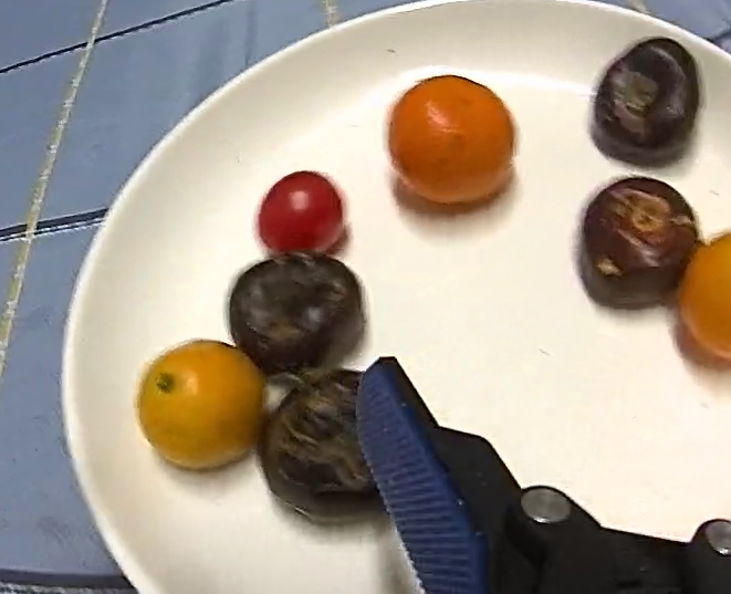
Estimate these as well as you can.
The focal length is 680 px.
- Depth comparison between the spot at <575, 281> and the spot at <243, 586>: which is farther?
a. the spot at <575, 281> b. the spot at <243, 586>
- a. the spot at <575, 281>
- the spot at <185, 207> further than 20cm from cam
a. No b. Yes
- b. Yes
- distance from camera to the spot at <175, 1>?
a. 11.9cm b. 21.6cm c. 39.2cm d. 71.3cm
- c. 39.2cm
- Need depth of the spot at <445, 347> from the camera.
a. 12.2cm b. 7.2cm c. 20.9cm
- c. 20.9cm
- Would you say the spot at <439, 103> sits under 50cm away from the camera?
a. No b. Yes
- b. Yes
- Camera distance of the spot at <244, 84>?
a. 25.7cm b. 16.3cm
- a. 25.7cm
